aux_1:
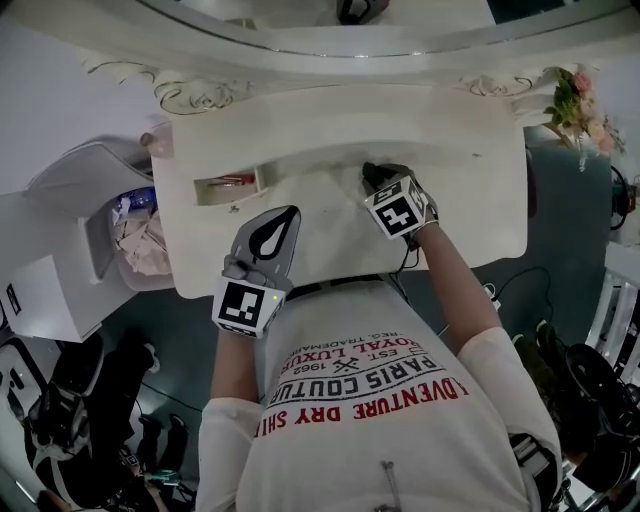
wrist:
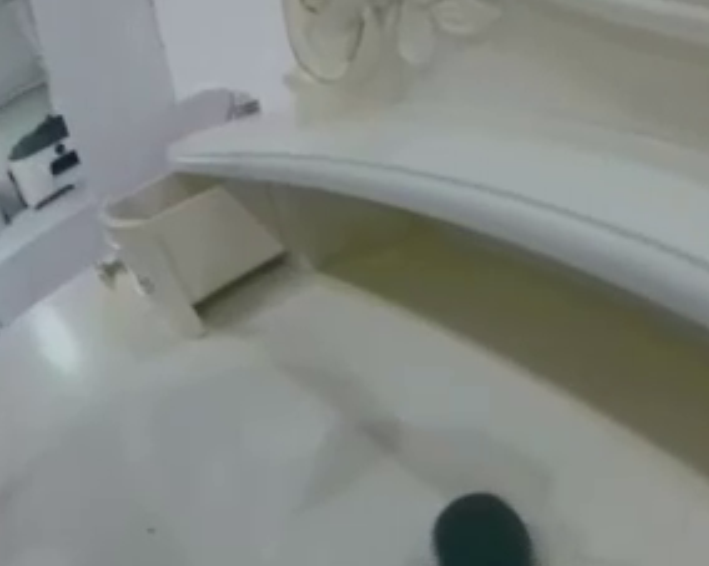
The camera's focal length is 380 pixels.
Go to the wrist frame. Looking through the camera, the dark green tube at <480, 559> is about 8 centimetres away.
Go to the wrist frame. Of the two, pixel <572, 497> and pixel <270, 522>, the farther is pixel <270, 522>.
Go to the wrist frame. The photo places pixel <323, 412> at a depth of 16 centimetres.
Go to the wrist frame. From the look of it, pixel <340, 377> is 18 centimetres from the camera.
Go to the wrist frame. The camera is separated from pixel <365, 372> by 18 centimetres.
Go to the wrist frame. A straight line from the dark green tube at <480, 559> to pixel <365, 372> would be 10 centimetres long.
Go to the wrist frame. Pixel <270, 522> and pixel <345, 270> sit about 17 centimetres from each other.
